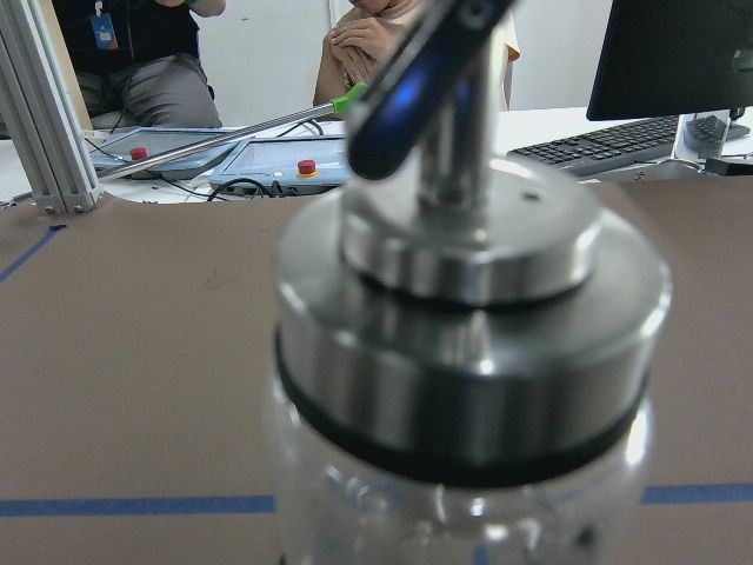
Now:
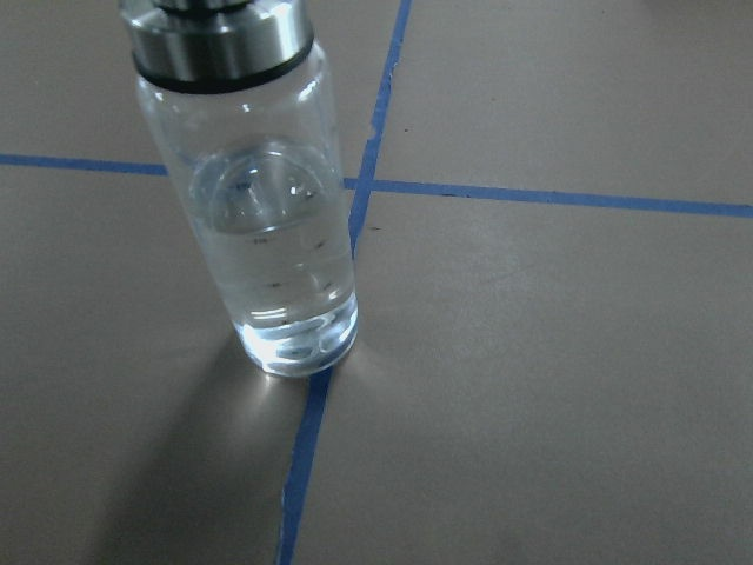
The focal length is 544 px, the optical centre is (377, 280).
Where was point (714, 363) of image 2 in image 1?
out of view
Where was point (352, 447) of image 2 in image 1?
out of view
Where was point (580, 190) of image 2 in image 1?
[726, 478]
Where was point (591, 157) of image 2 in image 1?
[714, 429]
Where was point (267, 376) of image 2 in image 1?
out of view
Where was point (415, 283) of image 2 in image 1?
out of view
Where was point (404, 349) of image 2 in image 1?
out of view
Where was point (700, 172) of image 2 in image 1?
out of view
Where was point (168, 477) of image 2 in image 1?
out of view
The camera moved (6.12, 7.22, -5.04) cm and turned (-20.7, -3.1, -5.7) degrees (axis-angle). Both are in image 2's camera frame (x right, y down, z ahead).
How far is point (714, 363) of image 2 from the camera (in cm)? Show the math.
Same point in image 1: out of view, so can't triangulate
Depth by eye ≈ 26.1 cm
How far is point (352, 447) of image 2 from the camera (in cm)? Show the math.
Same point in image 1: out of view, so can't triangulate
Depth by eye ≈ 23.7 cm
